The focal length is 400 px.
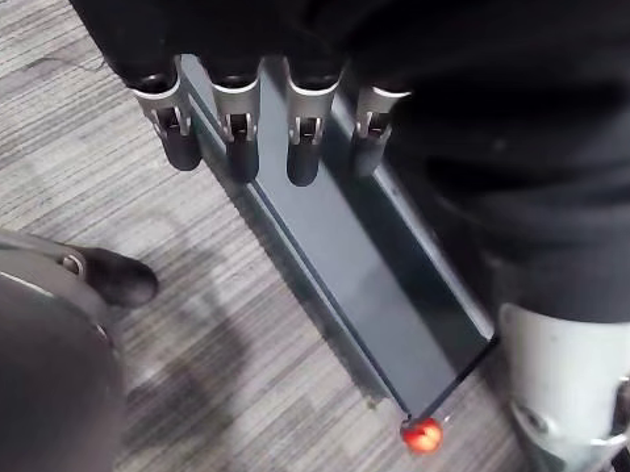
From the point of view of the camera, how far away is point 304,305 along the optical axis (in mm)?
624

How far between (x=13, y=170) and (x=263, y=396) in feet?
1.490

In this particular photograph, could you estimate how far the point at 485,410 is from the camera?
0.722 m

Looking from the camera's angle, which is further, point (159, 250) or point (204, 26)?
point (159, 250)

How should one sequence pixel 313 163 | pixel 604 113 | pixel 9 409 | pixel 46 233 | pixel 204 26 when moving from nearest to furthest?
pixel 604 113 < pixel 204 26 < pixel 9 409 < pixel 313 163 < pixel 46 233

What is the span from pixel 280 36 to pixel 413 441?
66.9cm

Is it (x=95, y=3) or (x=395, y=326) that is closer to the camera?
(x=95, y=3)

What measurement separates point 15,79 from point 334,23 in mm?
598

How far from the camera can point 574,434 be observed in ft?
0.339

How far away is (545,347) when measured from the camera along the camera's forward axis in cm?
9.1

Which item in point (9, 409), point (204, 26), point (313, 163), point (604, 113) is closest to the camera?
point (604, 113)

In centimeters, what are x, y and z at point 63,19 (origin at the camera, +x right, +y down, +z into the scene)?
(-32.5, -28.0, 52.4)

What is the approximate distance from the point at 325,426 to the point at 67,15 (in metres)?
0.683

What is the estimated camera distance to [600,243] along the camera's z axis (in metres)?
0.069

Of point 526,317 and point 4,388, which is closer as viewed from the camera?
point 526,317

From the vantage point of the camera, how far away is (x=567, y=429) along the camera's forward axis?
103 mm

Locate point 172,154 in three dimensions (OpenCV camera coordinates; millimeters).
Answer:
(-53, -31, 150)

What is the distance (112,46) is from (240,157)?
8.0 cm

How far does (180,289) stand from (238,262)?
94mm

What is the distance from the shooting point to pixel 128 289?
19.74 inches

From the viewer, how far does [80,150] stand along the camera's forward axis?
0.522 m

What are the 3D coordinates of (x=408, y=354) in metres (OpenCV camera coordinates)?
(0.122, 0.155, 0.520)

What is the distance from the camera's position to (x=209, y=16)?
0.075 m
